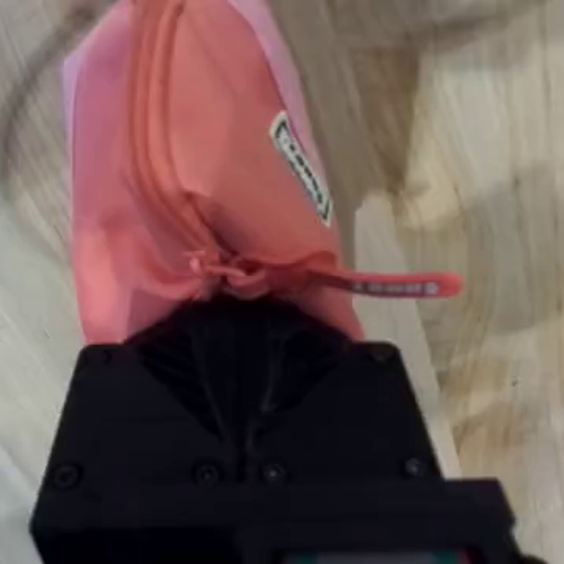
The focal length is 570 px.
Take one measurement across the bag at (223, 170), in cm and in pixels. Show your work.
Real span ~ 8.5 cm
Edge pixels: (71, 177), (319, 166)
Span in pixels = sqrt((319 - 71)**2 + (177 - 166)**2) = 248 px
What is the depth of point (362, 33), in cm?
19.9
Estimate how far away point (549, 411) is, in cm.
27.2
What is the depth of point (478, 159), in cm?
21.7
